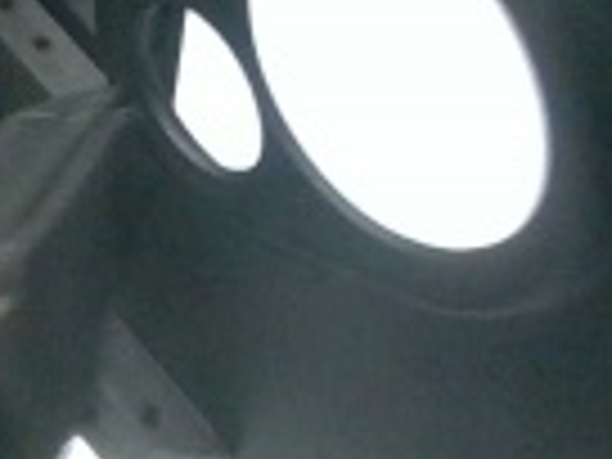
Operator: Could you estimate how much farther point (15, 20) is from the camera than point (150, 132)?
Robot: 4.1cm
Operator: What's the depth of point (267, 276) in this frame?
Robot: 12.8cm
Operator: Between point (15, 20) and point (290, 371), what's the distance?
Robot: 8.2cm
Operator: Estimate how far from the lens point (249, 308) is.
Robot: 13.4cm
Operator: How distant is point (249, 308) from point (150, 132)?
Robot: 2.7cm
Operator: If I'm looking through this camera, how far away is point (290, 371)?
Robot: 13.6cm
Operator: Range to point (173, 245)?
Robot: 13.8cm
